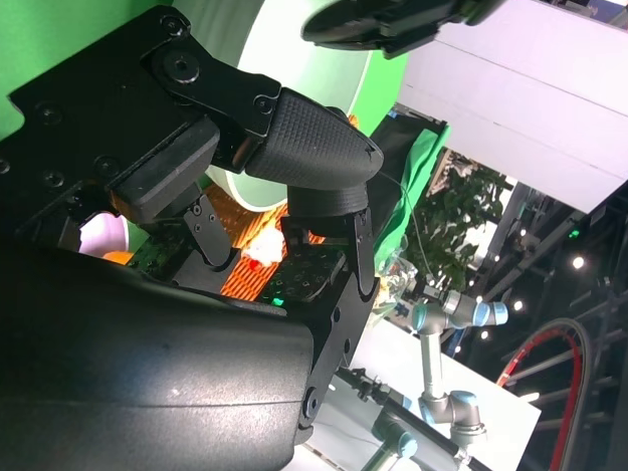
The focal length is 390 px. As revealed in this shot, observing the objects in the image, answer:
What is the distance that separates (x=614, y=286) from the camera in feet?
13.112

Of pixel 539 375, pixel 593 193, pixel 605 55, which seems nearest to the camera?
pixel 605 55

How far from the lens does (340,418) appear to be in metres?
1.561

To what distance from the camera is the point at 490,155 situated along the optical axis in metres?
2.491

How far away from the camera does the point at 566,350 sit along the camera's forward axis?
4.473 metres

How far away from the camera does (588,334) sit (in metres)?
4.050

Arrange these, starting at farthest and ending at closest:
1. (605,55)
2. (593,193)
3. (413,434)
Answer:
(593,193) → (605,55) → (413,434)

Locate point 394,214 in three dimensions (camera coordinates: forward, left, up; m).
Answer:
(1.105, -0.229, 0.060)

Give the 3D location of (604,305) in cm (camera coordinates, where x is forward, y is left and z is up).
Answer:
(404.6, -309.0, -75.0)

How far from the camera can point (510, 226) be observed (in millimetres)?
5219

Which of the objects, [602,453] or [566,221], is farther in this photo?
[566,221]

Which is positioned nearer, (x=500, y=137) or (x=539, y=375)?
(x=500, y=137)

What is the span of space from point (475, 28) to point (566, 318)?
382.5 centimetres

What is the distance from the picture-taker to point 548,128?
2.165 metres

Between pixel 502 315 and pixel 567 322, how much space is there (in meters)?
4.045

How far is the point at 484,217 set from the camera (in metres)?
4.177

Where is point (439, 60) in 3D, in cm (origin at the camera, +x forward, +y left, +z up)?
(226.2, -74.0, 103.0)

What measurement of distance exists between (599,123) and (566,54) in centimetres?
41.1

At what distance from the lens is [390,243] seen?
1.137 metres

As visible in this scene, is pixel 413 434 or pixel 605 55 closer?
pixel 413 434

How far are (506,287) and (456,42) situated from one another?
404.3 cm

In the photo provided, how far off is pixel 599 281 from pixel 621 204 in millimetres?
971

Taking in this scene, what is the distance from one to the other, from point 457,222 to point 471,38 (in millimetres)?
2377
